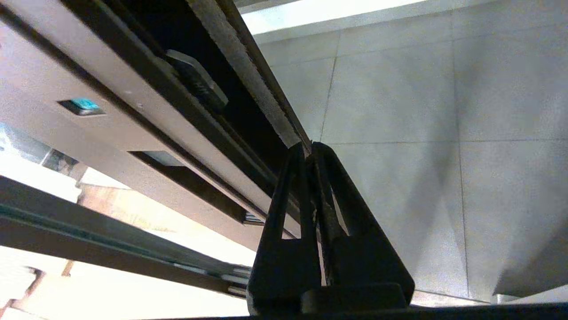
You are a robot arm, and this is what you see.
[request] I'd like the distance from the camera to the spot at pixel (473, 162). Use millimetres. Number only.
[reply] 1169
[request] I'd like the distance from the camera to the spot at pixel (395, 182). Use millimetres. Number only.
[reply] 1264
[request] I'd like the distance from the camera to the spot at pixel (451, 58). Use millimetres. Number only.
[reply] 1436
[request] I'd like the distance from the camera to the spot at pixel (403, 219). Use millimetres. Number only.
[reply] 1176
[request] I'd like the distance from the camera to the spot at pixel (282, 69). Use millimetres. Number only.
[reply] 1931
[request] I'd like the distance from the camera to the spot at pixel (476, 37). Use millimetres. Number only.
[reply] 1436
